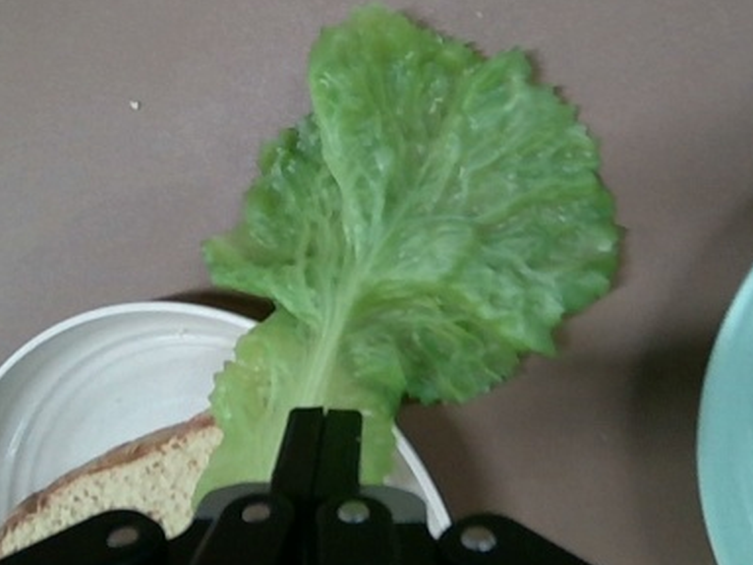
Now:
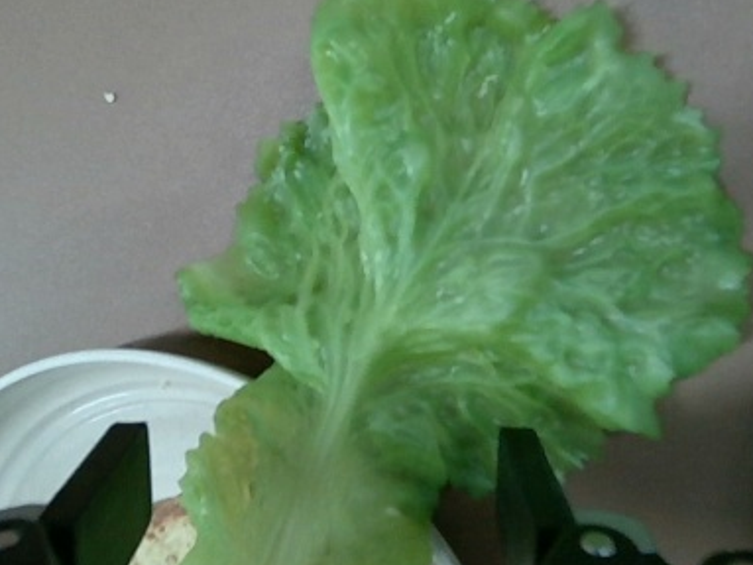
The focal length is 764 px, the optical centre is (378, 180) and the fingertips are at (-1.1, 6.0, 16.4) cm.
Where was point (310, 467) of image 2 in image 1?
[310, 381]
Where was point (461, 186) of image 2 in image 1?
[416, 178]
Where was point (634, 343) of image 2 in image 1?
[537, 289]
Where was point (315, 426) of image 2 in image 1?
[312, 351]
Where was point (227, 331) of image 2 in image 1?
[242, 285]
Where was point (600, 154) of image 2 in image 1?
[515, 156]
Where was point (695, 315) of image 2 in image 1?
[579, 270]
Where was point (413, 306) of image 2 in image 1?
[383, 264]
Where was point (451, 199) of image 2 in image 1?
[409, 188]
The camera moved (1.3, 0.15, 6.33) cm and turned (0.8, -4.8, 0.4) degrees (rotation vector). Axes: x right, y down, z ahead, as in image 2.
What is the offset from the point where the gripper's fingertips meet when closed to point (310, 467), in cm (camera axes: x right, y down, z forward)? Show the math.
Match in image 1: (310, 381)
Lens distortion: small
Without the rotation = (310, 381) rotated by (-0.8, 4.8, -0.4) degrees = (375, 392)
Parallax in y = 392 − 467 = -75 px
Pixels from centre = 392 − 180 = 212 px
Depth = (focal length × move down − pixels from centre × move ahead) ÷ parallax = (764 × 0.15 − 212 × 6.33) ÷ (-75) = (114.6 − 1341.96) ÷ (-75) = -1227.36 ÷ (-75) = 16.4 cm
Right of the camera = (x − centre x) × depth ÷ focal length = (310 − 378) × 16.4 ÷ 764 = -1.5 cm
Down from the camera = (y − centre y) × depth ÷ focal length = (467 − 180) × 16.4 ÷ 764 = 6.2 cm
From the fingertips = (right, down, depth) − fingertips = (-1.5, 6.2, 16.4) − (-1.1, 6.0, 16.4) = (-0.4, 0.2, 0.0) cm
Would the fingertips close on that exact spot? yes
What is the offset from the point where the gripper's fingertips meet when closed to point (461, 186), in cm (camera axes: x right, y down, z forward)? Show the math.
Match in image 1: (416, 178)
Lens distortion: small
Without the rotation = (416, 178) rotated by (-0.8, 4.8, -0.4) degrees = (481, 188)
Parallax in x = 481 − 461 = 20 px
Pixels from centre = 481 − 378 = 103 px
Depth = (focal length × move right − pixels from centre × move ahead) ÷ parallax = (764 × 1.3 − 103 × 6.33) ÷ 20 = (993.2 − 651.99) ÷ 20 = 341.21 ÷ 20 = 17.1 cm
Right of the camera = (x − centre x) × depth ÷ focal length = (461 − 378) × 17.1 ÷ 764 = 1.9 cm
Down from the camera = (y − centre y) × depth ÷ focal length = (186 − 180) × 17.1 ÷ 764 = 0.1 cm
From the fingertips = (right, down, depth) − fingertips = (1.9, 0.1, 17.1) − (-1.1, 6.0, 16.4) = (3.0, -5.9, 0.7) cm
Would the fingertips close on that exact spot? no
